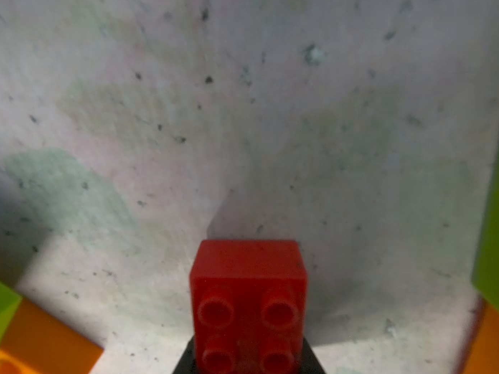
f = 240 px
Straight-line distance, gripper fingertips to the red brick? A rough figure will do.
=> 35 millimeters.
